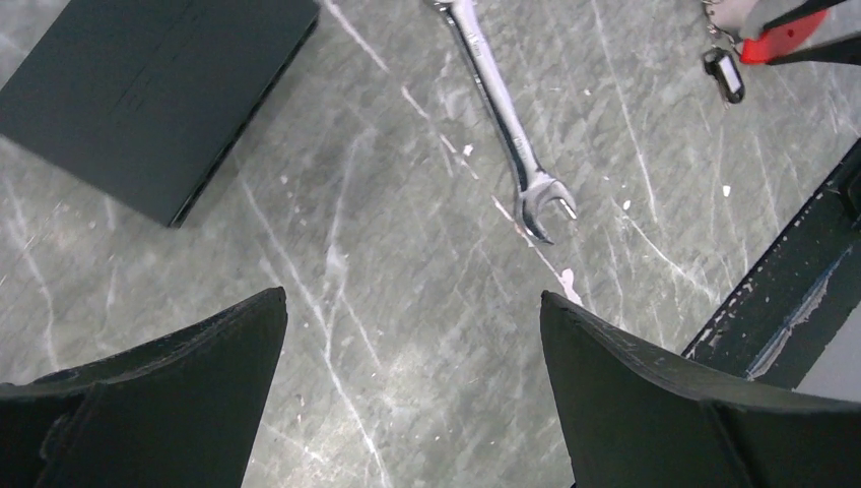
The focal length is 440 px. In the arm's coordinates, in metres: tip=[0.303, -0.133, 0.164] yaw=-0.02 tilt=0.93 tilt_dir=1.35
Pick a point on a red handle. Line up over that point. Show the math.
Red handle: at (782, 36)
Where the gripper would land: (360, 274)
Error right in the image ≈ 0.349 m
Error up in the image ≈ 0.204 m
Image right, in the arm's axes = (cos(yaw), sin(yaw)) = (cos(-0.02), sin(-0.02)) = (1.000, -0.020)
Image up, in the arm's axes = (-sin(yaw), cos(yaw)) = (0.020, 1.000)
Move = error right * image right + error up * image up = 0.349 * (1.000, -0.020) + 0.204 * (0.020, 1.000) = (0.353, 0.197) m
Target = tip + move = (0.303, -0.133) + (0.353, 0.197) = (0.656, 0.064) m
Length of the move = sqrt(0.353^2 + 0.197^2) = 0.404 m
Already lined up (within 0.02 m)? 0.404 >= 0.02, so no
